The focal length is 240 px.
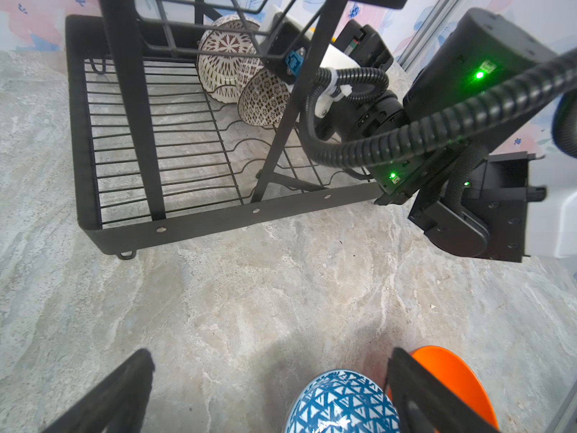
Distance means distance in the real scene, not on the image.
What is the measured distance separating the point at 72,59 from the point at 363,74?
12.27 inches

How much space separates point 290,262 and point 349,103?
0.182 m

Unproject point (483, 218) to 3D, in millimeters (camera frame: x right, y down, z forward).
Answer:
(149, 2, 199)

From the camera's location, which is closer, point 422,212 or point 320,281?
point 422,212

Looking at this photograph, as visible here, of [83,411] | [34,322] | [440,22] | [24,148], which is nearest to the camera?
[83,411]

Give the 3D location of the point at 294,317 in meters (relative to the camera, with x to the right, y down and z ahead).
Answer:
(0.006, 0.111, 0.284)

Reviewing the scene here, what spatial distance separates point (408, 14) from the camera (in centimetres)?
61.3

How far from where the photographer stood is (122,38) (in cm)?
9.9

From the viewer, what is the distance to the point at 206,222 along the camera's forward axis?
0.257m

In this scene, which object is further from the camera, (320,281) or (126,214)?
(320,281)

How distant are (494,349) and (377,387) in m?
0.260

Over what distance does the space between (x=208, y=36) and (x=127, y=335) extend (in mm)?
352

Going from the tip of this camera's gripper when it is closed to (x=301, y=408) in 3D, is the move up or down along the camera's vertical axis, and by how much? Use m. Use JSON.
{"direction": "down", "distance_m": 0.093}

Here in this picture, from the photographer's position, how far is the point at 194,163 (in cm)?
32.5

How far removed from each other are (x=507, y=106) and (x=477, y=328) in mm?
403

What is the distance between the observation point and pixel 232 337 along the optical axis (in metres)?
0.250

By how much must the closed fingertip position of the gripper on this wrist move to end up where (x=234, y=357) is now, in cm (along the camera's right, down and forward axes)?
(-4.8, 8.3, 15.0)

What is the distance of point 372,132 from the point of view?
0.752ft

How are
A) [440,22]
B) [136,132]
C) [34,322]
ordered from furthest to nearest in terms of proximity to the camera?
[440,22] → [34,322] → [136,132]

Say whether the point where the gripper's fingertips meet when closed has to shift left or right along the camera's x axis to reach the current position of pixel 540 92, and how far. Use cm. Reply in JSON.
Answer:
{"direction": "right", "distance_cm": 8.4}

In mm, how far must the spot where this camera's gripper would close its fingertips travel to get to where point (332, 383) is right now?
156

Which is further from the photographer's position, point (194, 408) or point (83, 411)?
point (194, 408)

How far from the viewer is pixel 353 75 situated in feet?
0.622

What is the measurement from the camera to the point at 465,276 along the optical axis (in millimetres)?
415

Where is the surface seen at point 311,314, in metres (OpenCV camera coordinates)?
(0.026, 0.111, 0.293)

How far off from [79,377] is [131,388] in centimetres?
19.2

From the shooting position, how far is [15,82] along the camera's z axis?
0.287 metres
